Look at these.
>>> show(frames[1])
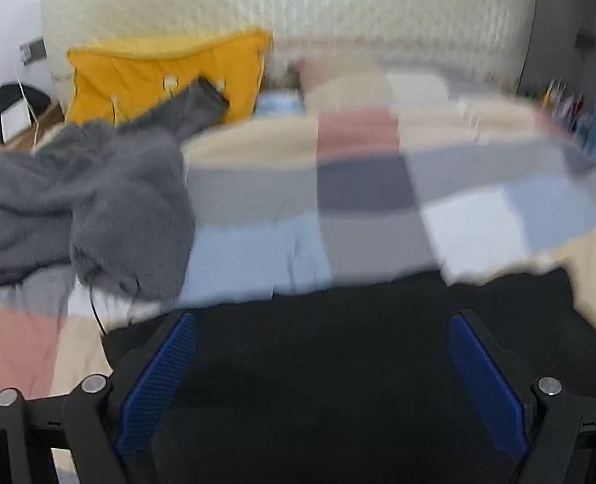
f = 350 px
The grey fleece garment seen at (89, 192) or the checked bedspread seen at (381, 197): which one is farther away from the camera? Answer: the checked bedspread
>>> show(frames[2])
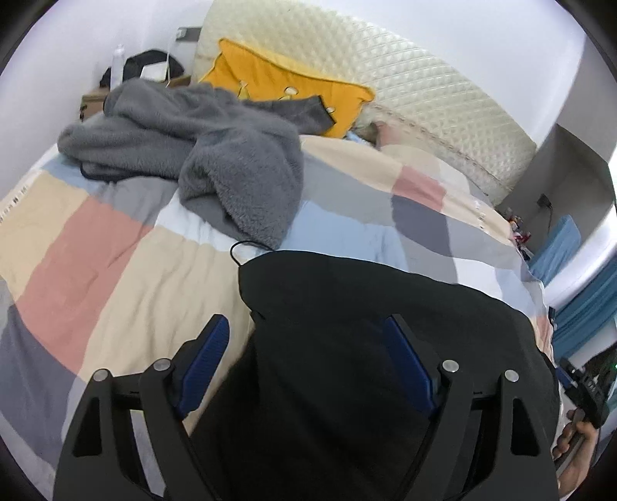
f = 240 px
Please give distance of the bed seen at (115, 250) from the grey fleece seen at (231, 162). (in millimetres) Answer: ~205 mm
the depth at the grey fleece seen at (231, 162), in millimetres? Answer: ~299 mm
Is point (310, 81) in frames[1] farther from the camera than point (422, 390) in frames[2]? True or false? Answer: true
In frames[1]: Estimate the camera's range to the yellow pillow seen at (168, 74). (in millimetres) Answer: ~804 mm
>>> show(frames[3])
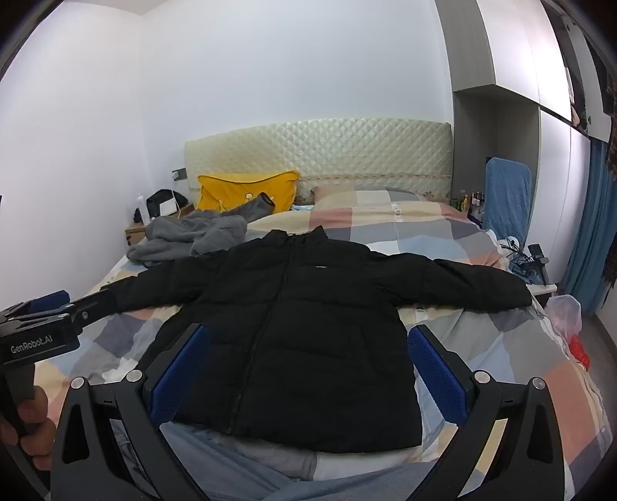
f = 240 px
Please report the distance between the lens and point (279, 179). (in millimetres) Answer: ~1238 mm
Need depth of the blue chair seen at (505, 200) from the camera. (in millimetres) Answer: ~842 mm
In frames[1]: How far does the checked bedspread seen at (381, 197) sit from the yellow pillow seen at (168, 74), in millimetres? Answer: ~659 mm
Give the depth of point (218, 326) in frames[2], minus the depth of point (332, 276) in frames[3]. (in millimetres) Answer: -508 mm
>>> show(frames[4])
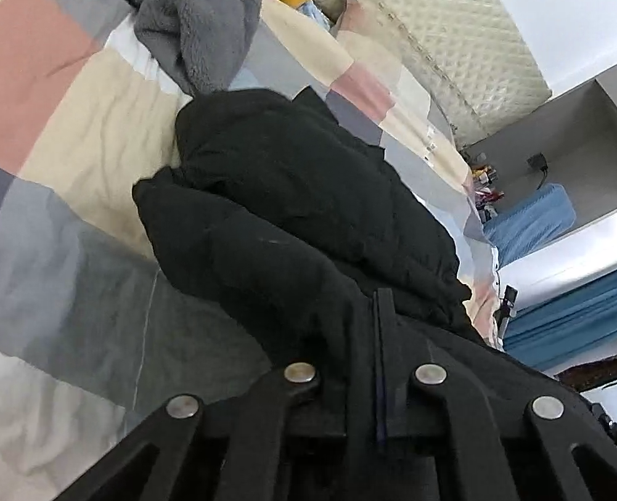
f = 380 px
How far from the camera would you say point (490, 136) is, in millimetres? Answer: ~1464 mm
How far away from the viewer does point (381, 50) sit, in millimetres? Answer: ~981 mm
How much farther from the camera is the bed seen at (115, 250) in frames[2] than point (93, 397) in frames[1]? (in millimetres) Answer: 178 mm
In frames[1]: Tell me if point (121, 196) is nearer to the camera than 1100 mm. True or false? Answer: true
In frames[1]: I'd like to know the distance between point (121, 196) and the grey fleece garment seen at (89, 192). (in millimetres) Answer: ~78 mm
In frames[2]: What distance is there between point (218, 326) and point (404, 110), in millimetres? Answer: ~1025 mm
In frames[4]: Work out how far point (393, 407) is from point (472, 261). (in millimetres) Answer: ~1044 mm
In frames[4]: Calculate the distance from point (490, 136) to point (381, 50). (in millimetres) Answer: ~768 mm
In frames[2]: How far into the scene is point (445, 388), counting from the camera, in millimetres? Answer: ~62 mm
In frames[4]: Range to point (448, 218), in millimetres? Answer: ~964 mm
